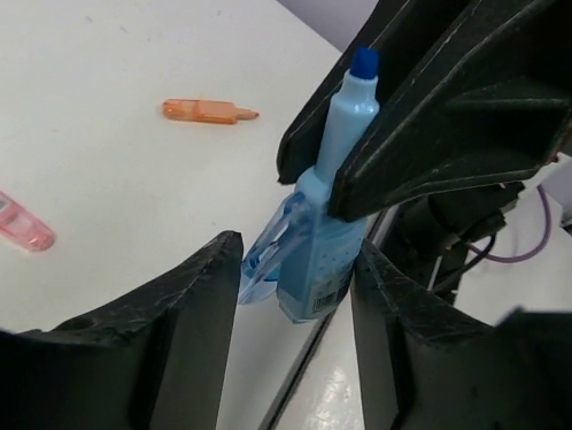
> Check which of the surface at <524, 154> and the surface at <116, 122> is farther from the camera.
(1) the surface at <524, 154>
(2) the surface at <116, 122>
(2)
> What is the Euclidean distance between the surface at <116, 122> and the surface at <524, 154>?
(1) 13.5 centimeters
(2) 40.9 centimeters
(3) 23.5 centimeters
(2)
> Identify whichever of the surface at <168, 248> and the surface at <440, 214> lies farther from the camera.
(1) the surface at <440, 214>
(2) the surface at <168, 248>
(1)
